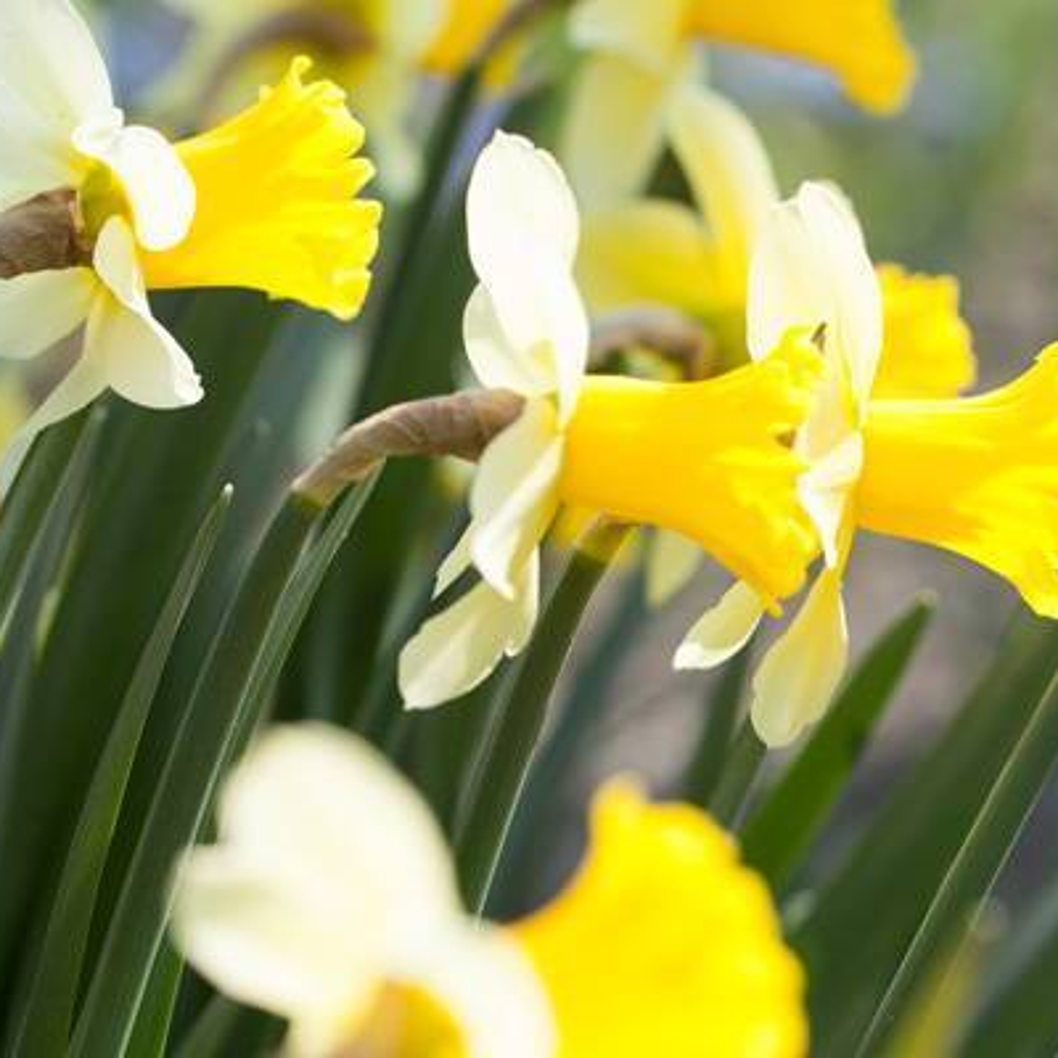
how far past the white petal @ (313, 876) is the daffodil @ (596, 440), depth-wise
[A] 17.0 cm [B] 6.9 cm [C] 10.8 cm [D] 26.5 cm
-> [A] 17.0 cm
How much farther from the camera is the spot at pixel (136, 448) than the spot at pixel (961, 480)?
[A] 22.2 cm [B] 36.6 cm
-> [A] 22.2 cm
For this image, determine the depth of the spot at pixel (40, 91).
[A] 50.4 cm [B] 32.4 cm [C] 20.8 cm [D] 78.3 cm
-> [D] 78.3 cm
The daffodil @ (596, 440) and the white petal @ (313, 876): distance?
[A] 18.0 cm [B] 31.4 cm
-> [A] 18.0 cm
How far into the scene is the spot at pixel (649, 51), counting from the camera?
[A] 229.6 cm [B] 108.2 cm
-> [B] 108.2 cm
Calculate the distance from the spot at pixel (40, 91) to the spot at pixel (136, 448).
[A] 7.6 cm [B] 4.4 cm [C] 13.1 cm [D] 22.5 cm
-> [D] 22.5 cm
